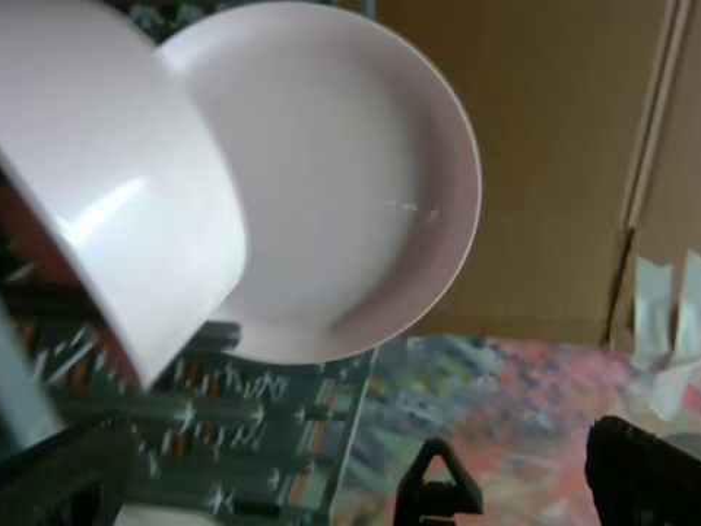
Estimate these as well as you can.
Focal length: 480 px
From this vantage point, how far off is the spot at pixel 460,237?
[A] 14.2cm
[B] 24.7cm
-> B
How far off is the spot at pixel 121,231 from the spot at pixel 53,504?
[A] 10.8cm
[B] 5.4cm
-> B
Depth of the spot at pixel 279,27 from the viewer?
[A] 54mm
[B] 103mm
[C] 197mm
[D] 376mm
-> C
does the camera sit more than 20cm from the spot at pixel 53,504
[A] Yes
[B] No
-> B
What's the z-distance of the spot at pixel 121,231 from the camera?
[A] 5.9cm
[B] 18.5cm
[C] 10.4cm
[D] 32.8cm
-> C
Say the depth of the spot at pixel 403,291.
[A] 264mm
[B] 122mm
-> A
